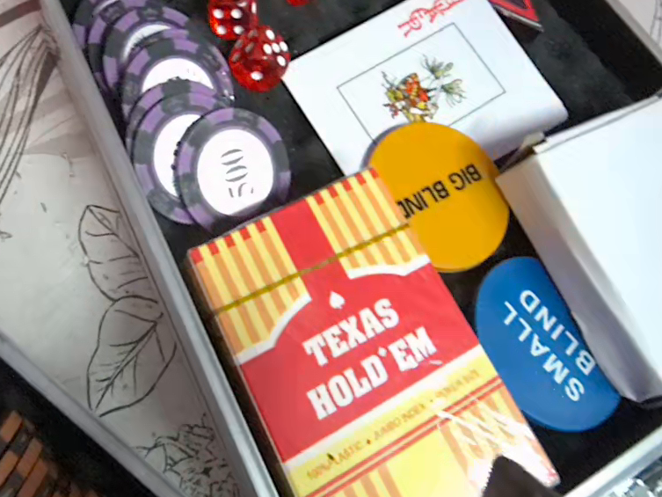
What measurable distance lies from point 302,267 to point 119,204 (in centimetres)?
7.2

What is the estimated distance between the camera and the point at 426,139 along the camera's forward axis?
21.7cm

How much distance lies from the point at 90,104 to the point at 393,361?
0.115 meters

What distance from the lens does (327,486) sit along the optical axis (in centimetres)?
16.1

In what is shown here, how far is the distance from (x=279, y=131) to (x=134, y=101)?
2.08 inches

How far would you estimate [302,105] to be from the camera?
0.693ft

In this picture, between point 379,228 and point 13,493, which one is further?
point 379,228

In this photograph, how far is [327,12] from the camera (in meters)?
0.232

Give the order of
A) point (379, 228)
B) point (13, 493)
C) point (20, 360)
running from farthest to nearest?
point (379, 228) > point (20, 360) > point (13, 493)

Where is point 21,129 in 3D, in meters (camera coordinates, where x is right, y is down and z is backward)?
(-0.112, -0.039, -0.193)

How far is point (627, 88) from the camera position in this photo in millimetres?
263

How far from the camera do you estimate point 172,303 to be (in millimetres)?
167

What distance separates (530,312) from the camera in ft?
0.689

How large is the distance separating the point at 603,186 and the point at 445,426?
3.55 inches

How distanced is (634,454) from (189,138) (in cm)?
14.9

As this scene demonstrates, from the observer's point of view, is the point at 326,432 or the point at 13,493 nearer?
the point at 13,493

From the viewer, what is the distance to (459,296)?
0.210 metres

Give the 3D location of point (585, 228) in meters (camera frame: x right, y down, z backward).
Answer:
(0.073, -0.008, -0.204)

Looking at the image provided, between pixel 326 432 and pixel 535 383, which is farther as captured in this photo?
pixel 535 383

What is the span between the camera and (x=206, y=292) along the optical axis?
0.539ft

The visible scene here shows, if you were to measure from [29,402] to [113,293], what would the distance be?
46mm

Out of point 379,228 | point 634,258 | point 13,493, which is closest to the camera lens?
point 13,493

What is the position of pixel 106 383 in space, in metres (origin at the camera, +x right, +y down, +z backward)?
(-0.070, 0.039, -0.180)
